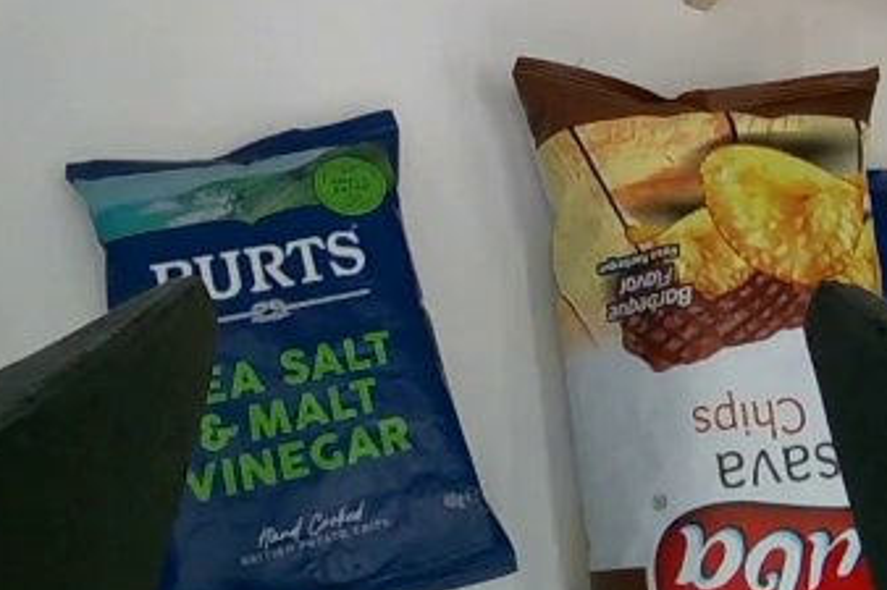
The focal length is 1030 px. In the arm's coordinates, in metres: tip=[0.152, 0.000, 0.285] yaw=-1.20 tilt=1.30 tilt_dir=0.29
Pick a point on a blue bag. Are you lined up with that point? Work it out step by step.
Blue bag: at (331, 502)
Where the gripper would land, going straight down: (323, 500)
Error right in the picture ≈ 0.003 m
Error up in the picture ≈ 0.000 m
Picture right, in the arm's axes = (cos(yaw), sin(yaw)) = (cos(-1.20), sin(-1.20)) = (0.362, -0.932)
Picture up, in the arm's axes = (-sin(yaw), cos(yaw)) = (0.932, 0.362)
Move = error right × picture right + error up × picture up = 0.003 × (0.362, -0.932) + 0.000 × (0.932, 0.362) = (0.001, -0.003) m
New position = tip + move = (0.152, 0.000) + (0.001, -0.003) = (0.153, -0.003) m
Length of the move = √(0.001² + (-0.003)²) = 0.003 m
Lined up (within 0.02 m)? 0.003 < 0.02, so yes
